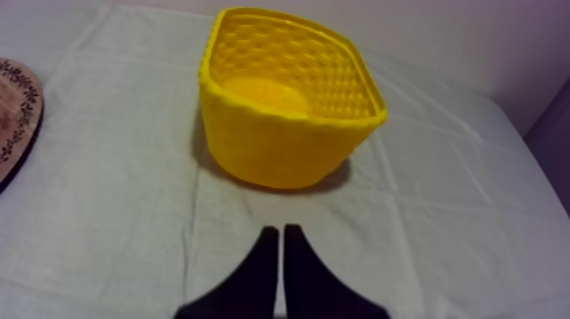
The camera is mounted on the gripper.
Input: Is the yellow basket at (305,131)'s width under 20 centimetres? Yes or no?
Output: yes
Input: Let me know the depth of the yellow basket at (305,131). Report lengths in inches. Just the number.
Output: 10.3
